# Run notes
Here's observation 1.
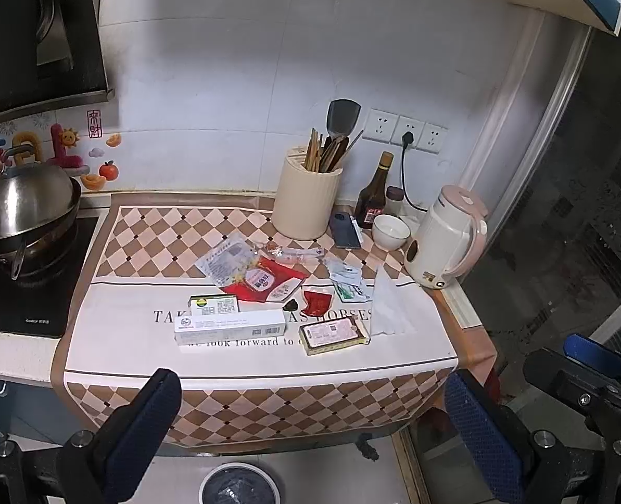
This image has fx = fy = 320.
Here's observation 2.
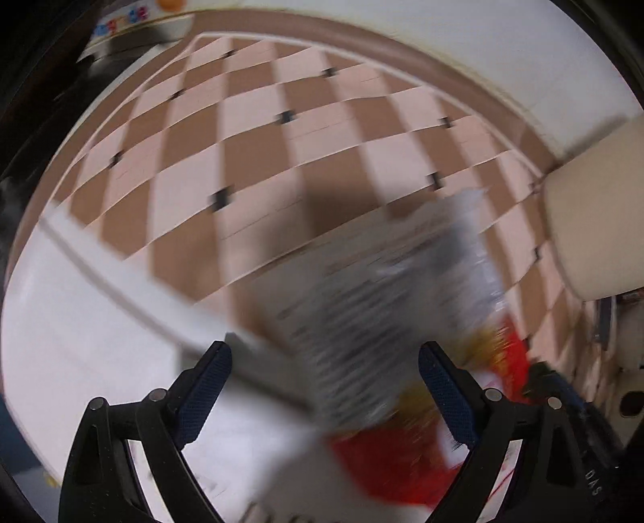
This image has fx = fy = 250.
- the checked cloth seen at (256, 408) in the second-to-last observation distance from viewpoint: 56.6 cm.
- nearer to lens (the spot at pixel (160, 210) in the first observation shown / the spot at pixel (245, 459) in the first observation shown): The spot at pixel (160, 210) in the first observation shown.
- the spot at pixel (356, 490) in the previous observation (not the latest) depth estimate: 100.9 cm.
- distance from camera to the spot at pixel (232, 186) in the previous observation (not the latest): 91.0 cm.
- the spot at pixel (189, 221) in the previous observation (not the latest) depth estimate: 82.8 cm.
